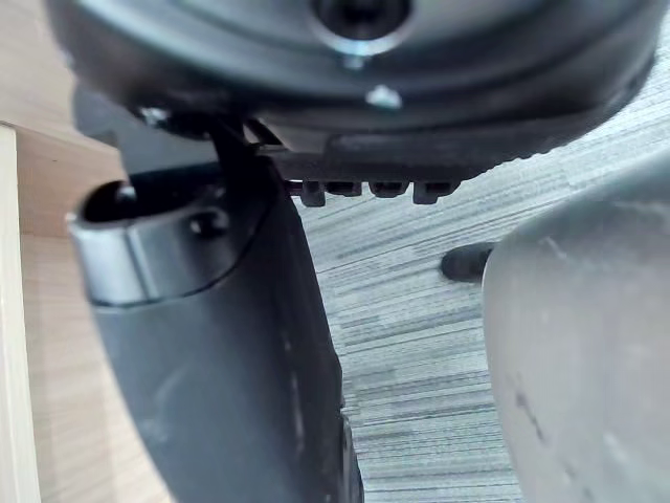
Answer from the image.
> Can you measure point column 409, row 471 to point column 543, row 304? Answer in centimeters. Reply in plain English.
The real-world distance between point column 409, row 471 and point column 543, row 304 is approximately 58.1 centimeters.
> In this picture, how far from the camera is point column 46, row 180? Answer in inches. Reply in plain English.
The range from the camera to point column 46, row 180 is 16.6 inches.
